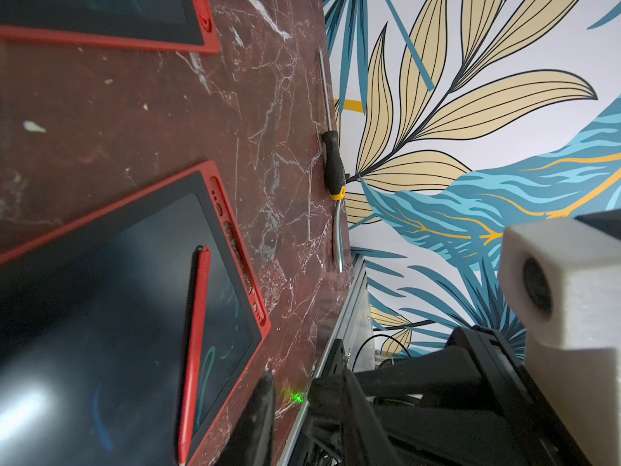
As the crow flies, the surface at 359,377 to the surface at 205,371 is 101 mm.
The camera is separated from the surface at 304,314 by 309 mm.
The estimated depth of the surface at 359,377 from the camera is 125 mm.
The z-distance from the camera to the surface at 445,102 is 410 mm.
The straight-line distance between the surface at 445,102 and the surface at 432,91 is 26 mm.
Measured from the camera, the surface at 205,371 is 166 mm away.
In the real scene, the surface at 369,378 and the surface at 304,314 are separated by 190 mm, point to point.
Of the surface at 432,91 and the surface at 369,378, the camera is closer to the surface at 369,378.
